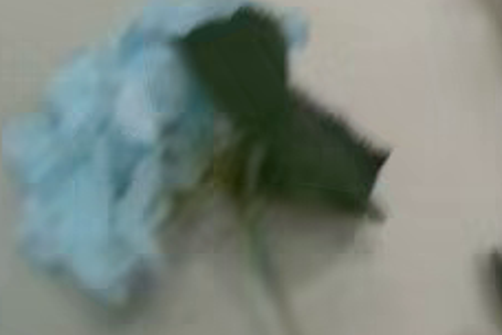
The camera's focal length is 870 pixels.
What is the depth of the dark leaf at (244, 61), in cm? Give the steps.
True size ≈ 4.8 cm
Opposite edges: (216, 20), (282, 116)
Size in the image = √((282 - 216)² + (116 - 20)²) = 116 px
Depth = focal length · true size / size in the image = 870 · 4.8 / 116 = 36.0 cm
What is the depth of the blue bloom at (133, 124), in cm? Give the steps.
True size ≈ 7.3 cm
Opposite edges: (52, 86), (211, 162)
Size in the image = √((211 - 52)² + (162 - 86)²) = 176 px
Depth = focal length · true size / size in the image = 870 · 7.3 / 176 = 36.1 cm
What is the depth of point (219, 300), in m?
0.414
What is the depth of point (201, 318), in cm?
40.5
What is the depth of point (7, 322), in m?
0.352
